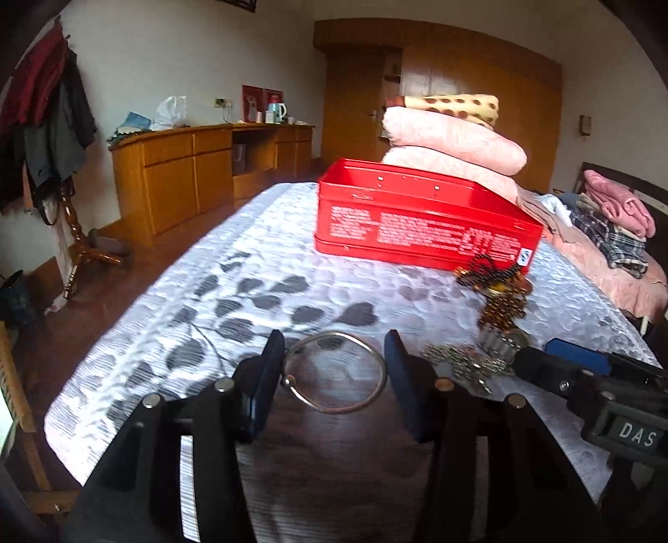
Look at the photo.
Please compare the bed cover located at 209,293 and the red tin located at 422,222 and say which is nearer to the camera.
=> The nearer one is the bed cover.
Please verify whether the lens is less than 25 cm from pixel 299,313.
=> Yes
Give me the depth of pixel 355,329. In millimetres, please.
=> About 159 mm.
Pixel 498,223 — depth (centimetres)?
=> Somewhere near 20.5 cm.
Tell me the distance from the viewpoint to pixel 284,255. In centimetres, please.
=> Depth: 23.5 cm.
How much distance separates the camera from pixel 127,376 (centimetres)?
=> 10.0 cm from the camera.
